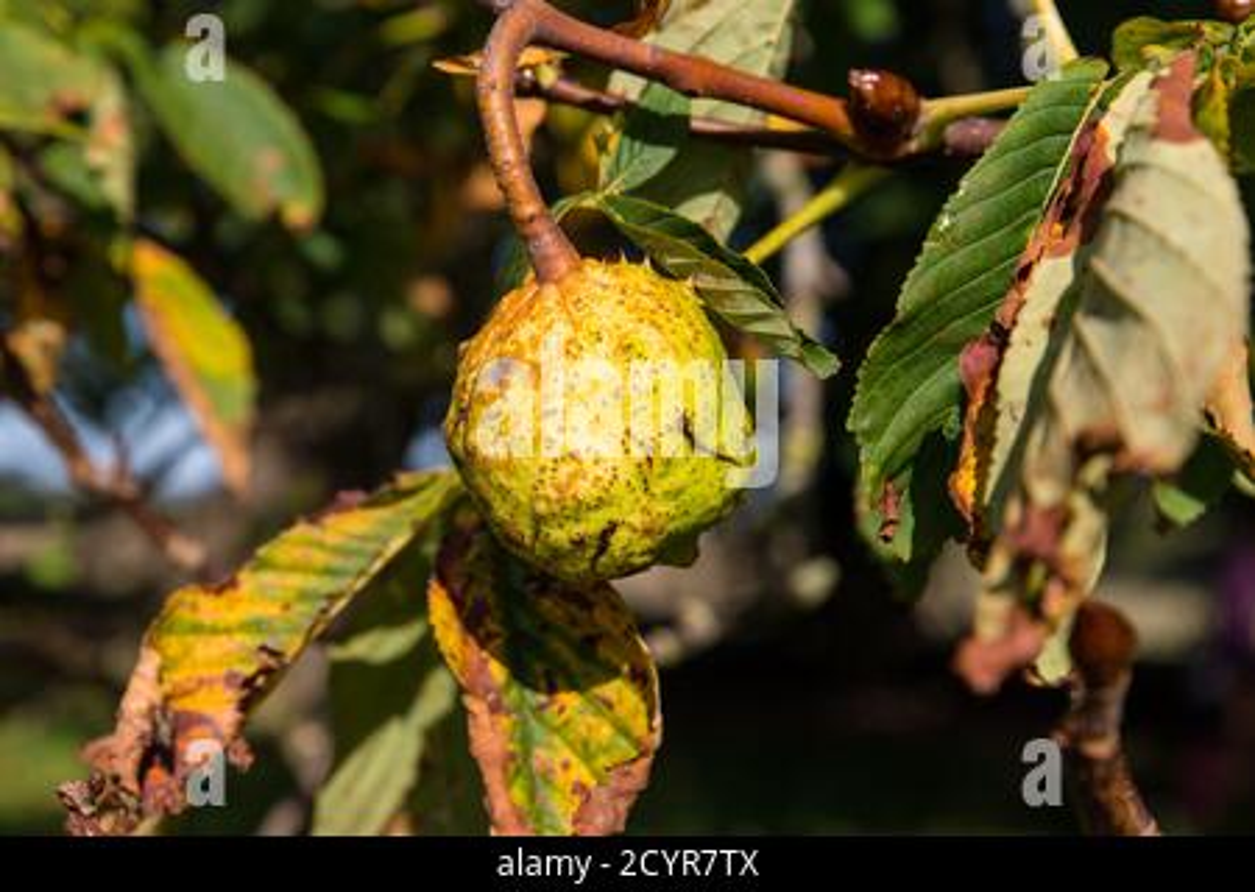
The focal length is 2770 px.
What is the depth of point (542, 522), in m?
0.470
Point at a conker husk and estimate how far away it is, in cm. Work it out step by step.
Pixel: (601, 422)
Edge pixels: (584, 260), (614, 578)
Size in the image = √((614 − 584)² + (578 − 260)²) = 319 px
Real size ≈ 5.4 cm
Distance from the camera = focal length × real size / size in the image = 2770 × 5.4 / 319 = 46.9 cm
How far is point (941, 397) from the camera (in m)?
0.500
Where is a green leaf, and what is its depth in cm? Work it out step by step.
Pixel: (963, 274)
Edge pixels: (868, 486), (1086, 62)
Size in the image = √((1086 − 868)² + (486 − 62)²) = 477 px
Real size ≈ 8.6 cm
Distance from the camera = focal length × real size / size in the image = 2770 × 8.6 / 477 = 49.9 cm
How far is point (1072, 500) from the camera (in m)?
0.414
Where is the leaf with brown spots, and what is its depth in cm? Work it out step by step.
Pixel: (1108, 347)
Edge pixels: (1019, 597), (1192, 62)
Size in the image = √((1192 − 1019)² + (597 − 62)²) = 562 px
Real size ≈ 8.4 cm
Distance from the camera = focal length × real size / size in the image = 2770 × 8.4 / 562 = 41.4 cm
